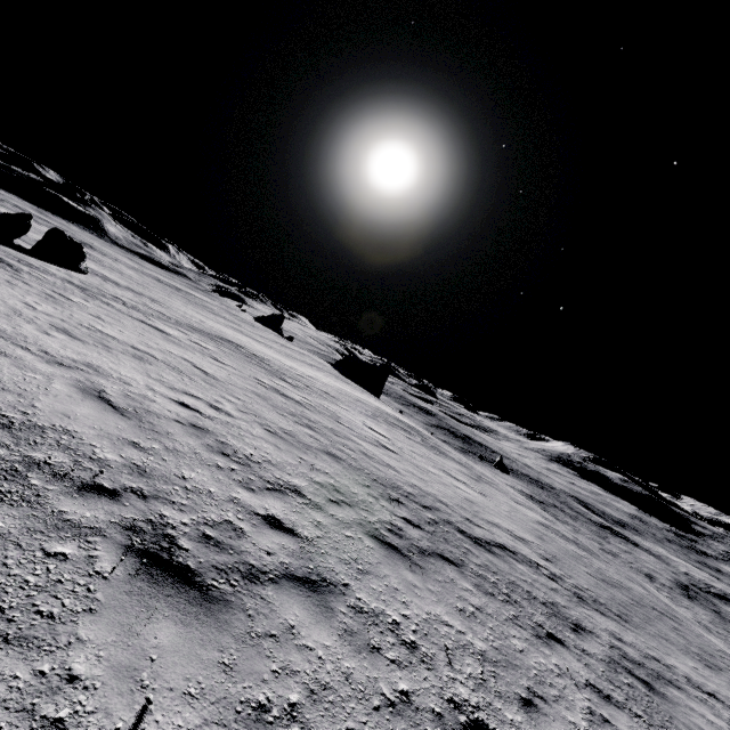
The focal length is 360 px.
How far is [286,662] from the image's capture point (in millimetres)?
3328

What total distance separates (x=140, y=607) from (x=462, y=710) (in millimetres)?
3449

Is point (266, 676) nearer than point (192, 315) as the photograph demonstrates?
Yes

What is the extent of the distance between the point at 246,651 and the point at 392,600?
2.53 metres

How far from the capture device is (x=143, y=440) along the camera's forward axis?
5738 mm

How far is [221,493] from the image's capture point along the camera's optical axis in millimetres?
5461

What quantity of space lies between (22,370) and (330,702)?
6.62 m

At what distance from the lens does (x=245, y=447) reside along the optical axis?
761cm

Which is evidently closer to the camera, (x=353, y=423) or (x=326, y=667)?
(x=326, y=667)

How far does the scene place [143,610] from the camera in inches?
121

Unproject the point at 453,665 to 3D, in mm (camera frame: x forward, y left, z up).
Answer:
(4512, -1093, -3715)

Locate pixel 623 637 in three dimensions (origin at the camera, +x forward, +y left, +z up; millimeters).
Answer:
(9164, -6486, -6830)

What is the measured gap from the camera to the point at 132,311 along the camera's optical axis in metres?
17.9

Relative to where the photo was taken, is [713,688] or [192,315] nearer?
[713,688]

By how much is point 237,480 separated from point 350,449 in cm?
630

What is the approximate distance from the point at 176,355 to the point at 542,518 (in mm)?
23196

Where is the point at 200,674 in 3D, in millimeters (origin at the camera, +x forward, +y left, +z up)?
(2834, 1280, -2404)

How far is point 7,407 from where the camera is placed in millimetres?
4785

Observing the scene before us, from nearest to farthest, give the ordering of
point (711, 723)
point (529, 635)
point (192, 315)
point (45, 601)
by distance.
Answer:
point (45, 601)
point (529, 635)
point (711, 723)
point (192, 315)

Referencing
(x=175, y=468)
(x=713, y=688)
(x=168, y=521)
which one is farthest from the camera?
(x=713, y=688)

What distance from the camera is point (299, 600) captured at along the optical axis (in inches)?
164

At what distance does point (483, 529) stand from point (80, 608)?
36.0ft

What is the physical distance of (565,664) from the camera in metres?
5.97
